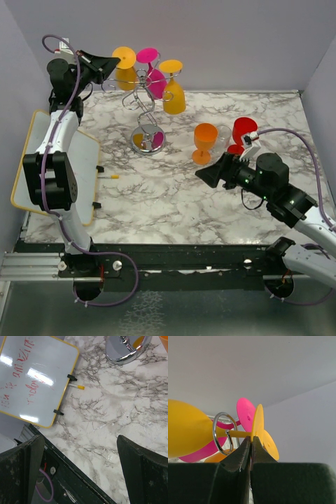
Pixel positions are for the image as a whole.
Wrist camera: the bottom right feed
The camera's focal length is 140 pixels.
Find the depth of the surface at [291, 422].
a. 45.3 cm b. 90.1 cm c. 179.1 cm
b
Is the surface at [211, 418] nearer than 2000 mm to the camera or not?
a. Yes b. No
a
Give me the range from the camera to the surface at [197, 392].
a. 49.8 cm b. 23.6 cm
a
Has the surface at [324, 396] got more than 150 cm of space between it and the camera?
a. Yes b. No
b
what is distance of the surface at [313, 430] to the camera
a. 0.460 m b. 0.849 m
b
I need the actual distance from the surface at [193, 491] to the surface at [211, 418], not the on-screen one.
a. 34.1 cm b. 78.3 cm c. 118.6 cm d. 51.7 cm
b
